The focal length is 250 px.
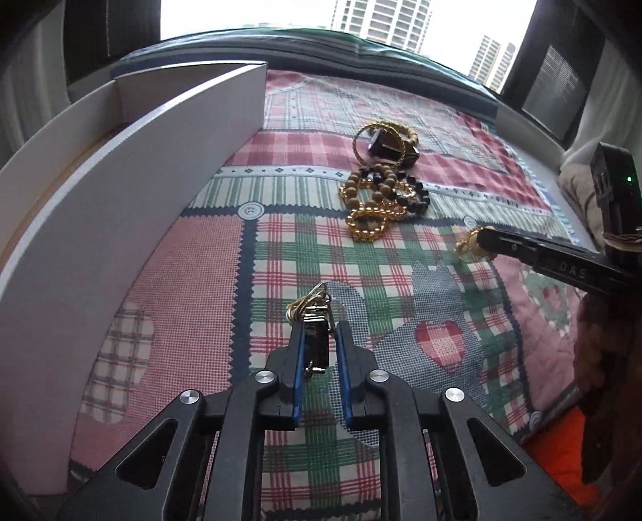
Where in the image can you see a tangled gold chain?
[299, 306]

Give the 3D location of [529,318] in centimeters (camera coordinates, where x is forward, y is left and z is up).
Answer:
(19.1, -22.7, -5.7)

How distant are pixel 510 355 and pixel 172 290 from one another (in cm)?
28.9

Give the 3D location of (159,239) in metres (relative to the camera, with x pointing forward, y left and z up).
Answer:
(0.176, 0.133, 0.022)

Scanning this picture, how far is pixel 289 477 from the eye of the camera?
3.93 inches

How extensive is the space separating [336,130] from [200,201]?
0.738ft

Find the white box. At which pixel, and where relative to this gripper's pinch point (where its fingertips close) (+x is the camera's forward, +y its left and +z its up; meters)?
(120, 192), offset (-0.016, 0.125, 0.081)

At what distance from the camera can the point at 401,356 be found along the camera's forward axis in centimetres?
15.6

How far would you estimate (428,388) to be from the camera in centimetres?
14.3

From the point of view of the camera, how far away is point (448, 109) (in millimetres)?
518

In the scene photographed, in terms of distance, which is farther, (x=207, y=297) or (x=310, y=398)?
(x=207, y=297)

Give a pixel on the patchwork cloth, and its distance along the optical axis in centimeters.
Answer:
(193, 281), 16.4 centimeters

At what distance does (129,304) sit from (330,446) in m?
0.168

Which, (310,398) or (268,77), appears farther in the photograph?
(268,77)

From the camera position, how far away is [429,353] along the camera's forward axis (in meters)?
0.159

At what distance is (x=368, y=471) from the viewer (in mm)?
107

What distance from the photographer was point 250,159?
255 mm

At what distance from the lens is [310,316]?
0.123 meters

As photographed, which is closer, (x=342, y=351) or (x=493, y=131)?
(x=342, y=351)

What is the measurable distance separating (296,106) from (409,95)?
34.8 centimetres
